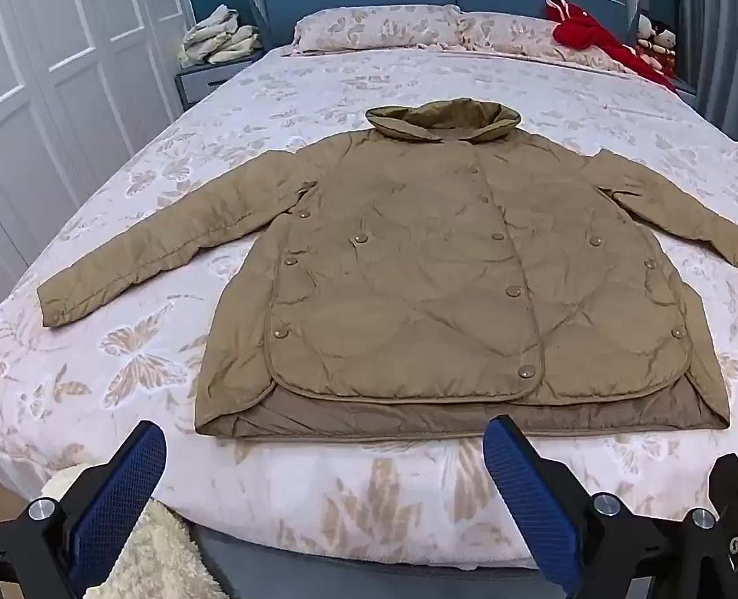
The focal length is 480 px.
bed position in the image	[389, 505]
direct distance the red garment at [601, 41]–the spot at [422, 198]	57.2 inches
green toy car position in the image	No green toy car in view
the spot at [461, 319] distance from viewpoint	13.7 inches
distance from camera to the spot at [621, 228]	18.2 inches
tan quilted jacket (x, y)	[428, 275]
